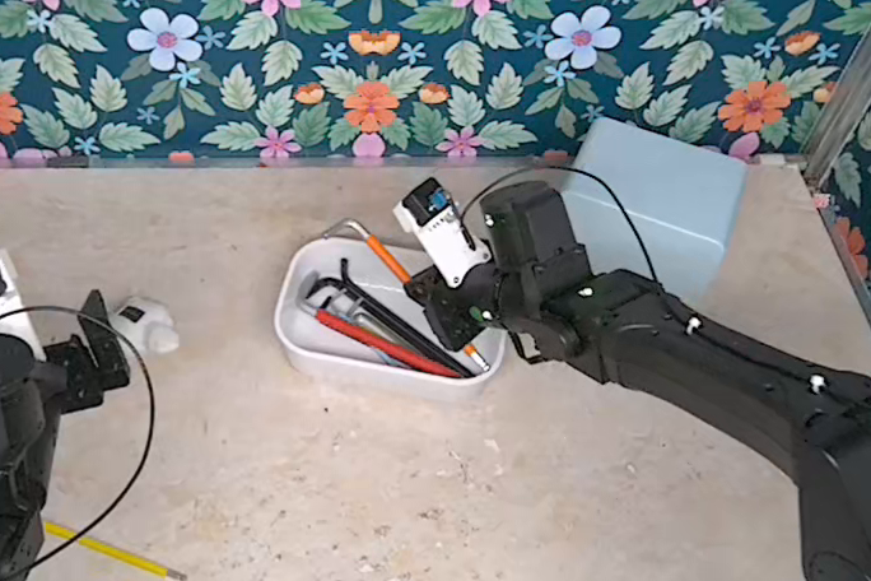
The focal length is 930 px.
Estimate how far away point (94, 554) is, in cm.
89.7
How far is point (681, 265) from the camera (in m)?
0.941
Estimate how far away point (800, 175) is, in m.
1.228
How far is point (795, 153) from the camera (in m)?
1.251
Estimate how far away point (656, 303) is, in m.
0.662
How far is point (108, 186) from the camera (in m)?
1.222
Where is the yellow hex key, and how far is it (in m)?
(161, 570), 0.895 m
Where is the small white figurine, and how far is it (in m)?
(145, 320), 1.028 m
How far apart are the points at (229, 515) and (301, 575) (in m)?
0.094
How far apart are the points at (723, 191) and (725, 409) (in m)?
0.476
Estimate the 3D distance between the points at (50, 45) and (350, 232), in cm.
45.6
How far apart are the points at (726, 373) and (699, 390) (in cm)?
1.9
